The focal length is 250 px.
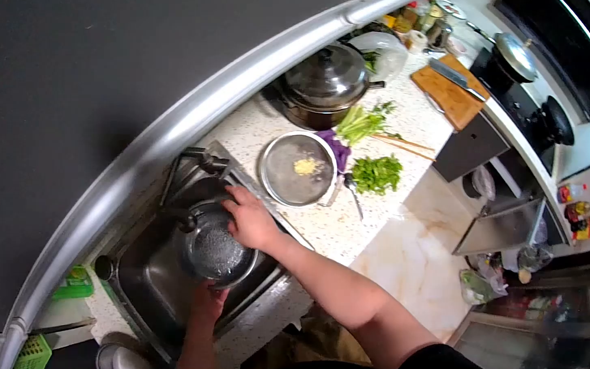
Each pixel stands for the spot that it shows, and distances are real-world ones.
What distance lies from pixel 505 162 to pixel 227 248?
5.050ft

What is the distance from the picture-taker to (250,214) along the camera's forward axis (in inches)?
18.88

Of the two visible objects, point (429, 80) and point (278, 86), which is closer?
point (278, 86)

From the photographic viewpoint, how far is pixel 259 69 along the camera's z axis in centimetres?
15.3

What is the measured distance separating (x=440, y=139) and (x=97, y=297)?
132.2 centimetres

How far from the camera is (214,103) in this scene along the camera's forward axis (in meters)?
0.142

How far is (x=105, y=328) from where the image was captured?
53.6cm

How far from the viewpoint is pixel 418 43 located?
864mm

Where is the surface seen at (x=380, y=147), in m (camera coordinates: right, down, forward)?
(0.275, -0.119, 0.768)

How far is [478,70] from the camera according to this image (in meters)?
0.912

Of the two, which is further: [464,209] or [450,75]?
[464,209]

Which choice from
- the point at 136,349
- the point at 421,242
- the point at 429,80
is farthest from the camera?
the point at 421,242

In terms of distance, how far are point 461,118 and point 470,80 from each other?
27.3 cm

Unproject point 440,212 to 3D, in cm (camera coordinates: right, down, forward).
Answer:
(100.4, 18.8, 150.6)

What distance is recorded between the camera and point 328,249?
673mm

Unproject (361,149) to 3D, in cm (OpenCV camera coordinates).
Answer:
(20.7, -11.0, 75.7)

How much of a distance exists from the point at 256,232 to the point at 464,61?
126.1 centimetres

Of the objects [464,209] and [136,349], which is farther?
[464,209]

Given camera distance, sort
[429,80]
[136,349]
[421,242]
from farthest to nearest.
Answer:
[421,242], [429,80], [136,349]

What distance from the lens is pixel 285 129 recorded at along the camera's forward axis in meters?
0.767

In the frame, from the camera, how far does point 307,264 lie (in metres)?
0.396

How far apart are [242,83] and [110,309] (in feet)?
2.755

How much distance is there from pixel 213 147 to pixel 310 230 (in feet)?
1.283
